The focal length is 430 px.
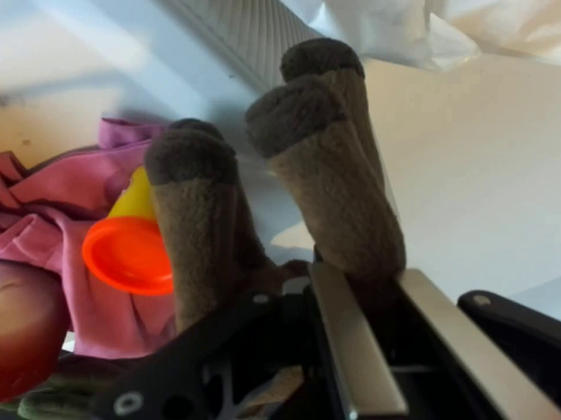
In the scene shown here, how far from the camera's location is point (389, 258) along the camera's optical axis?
4.90 inches

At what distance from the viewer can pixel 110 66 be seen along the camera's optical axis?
0.192 metres

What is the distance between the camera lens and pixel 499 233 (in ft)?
1.717

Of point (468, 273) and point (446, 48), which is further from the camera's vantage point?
point (468, 273)

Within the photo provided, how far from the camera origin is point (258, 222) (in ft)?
0.919

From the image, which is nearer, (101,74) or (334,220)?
(334,220)

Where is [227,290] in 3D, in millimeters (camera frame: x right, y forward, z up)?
(-17, 139, -26)

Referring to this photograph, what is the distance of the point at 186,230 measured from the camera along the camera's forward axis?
0.437ft

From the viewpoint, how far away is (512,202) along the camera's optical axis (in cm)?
48.5

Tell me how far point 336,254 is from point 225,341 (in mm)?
44

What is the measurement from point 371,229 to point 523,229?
48.3 centimetres

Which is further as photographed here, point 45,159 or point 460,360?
point 45,159

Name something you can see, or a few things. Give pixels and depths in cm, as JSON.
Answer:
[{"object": "orange-lidded yellow tub", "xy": [127, 253], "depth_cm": 20.4}, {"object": "brown plush toy", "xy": [198, 233], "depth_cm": 13.3}, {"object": "pink cloth", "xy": [48, 192], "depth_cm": 22.4}]

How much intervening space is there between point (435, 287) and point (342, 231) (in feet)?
0.101

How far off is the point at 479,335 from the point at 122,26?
0.557 feet

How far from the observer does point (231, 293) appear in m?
0.139

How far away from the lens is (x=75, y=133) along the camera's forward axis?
0.216m

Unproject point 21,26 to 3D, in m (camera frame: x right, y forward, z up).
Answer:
(-0.108, 0.176, 0.077)
